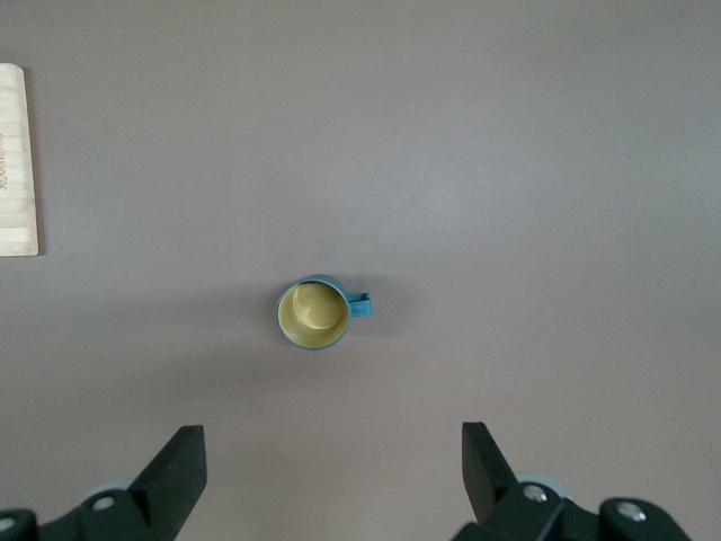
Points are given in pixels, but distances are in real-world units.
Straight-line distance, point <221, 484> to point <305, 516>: twelve centimetres.
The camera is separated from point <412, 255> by fifty-seven centimetres.
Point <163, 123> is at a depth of fifty-six centimetres.
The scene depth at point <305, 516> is sixty centimetres.
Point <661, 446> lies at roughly sixty centimetres from the camera.
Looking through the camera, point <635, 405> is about fifty-nine centimetres away.
